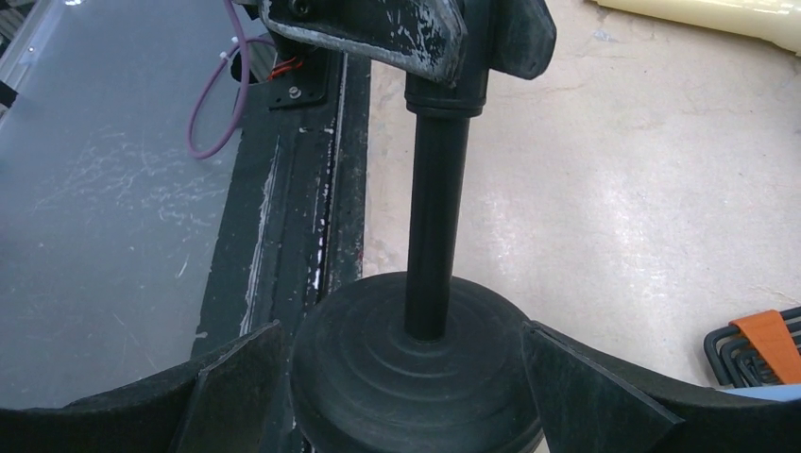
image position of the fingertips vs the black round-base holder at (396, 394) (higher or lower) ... higher
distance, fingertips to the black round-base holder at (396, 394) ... 2.1 centimetres
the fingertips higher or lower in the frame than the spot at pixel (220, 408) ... higher
